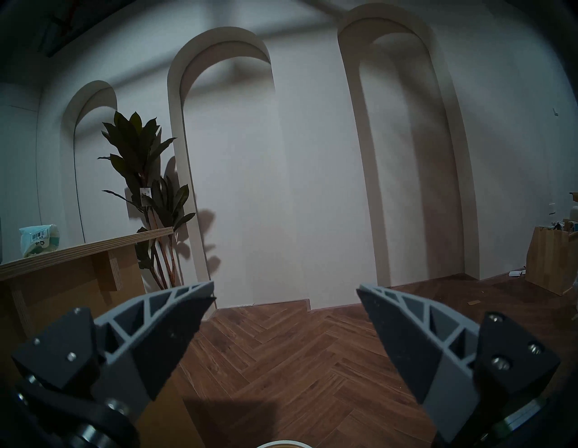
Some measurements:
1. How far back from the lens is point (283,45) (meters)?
1.40 meters.
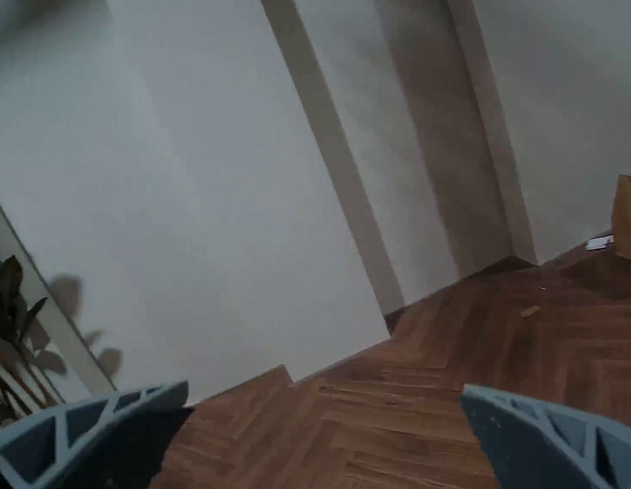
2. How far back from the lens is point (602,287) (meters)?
1.56 meters.
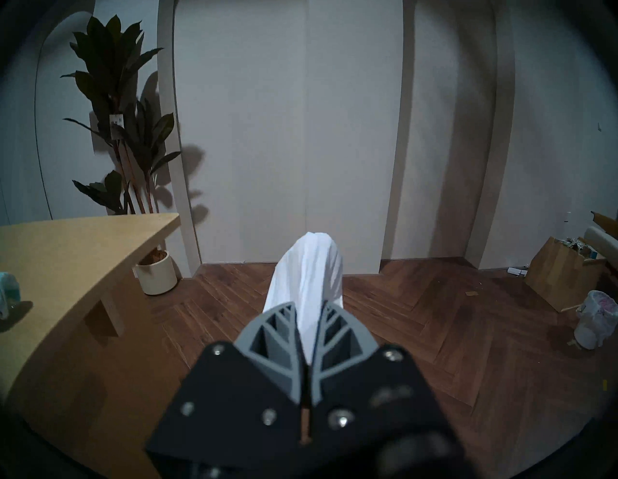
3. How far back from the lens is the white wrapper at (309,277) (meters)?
0.12 meters.
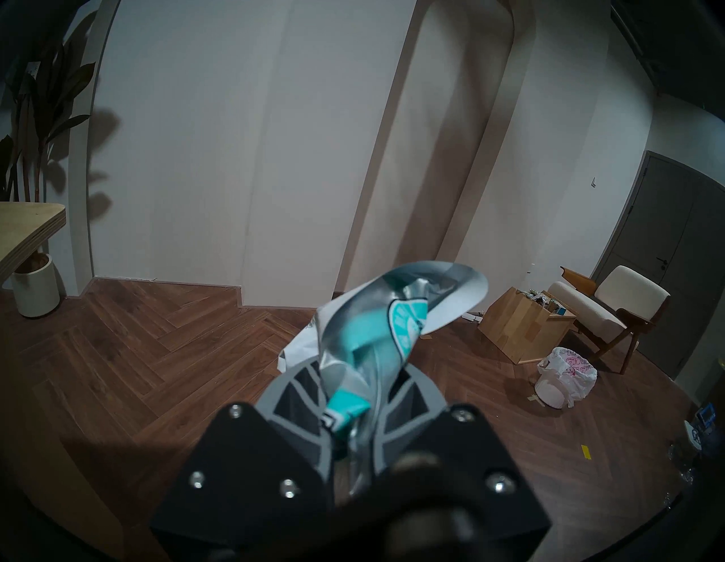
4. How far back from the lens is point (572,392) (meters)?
1.23 meters.
